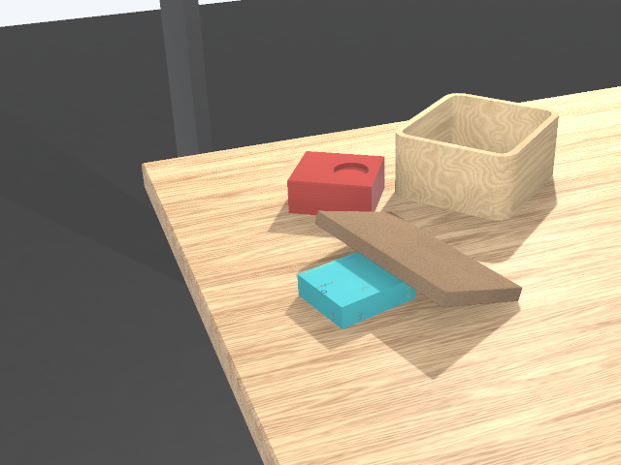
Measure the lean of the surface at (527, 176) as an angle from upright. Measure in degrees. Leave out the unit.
0
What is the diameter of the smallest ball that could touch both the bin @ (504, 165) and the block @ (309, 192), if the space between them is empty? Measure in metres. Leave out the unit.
0.01
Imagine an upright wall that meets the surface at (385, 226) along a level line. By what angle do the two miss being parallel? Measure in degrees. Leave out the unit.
72
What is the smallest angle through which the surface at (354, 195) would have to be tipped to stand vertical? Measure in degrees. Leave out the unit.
0
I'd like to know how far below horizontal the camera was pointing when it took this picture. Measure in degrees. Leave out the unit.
28
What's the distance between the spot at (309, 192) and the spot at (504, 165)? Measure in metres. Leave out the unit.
0.18
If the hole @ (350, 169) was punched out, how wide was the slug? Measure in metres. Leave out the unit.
0.03
